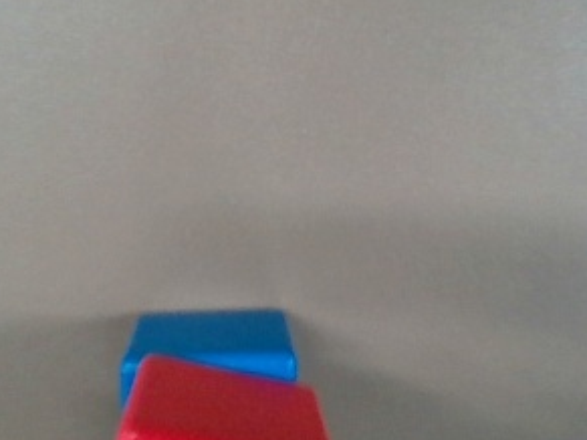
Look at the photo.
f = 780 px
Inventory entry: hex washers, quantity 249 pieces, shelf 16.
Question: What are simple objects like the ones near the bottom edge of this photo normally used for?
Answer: Stacking and building

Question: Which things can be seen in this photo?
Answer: A red block and a blue block are on a plain gray surface.

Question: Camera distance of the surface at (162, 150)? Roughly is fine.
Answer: 25 centimetres.

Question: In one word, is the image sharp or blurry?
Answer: Blurry

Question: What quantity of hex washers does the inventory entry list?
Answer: The entry lists 249 pieces.

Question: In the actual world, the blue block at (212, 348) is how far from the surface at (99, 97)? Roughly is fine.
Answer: 9 centimetres.

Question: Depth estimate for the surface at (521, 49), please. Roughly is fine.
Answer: 26 centimetres.

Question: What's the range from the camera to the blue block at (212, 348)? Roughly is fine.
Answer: 23 centimetres.

